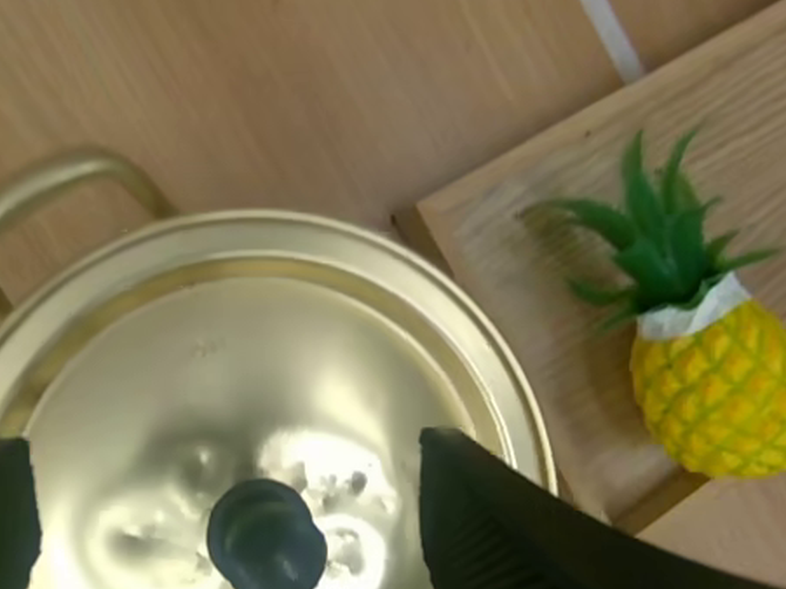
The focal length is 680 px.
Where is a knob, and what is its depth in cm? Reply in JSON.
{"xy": [269, 544], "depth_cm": 15.1}
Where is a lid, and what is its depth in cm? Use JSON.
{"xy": [244, 440], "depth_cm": 17.8}
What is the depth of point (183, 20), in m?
0.254
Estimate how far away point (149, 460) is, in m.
0.174
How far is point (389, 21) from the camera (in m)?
0.271
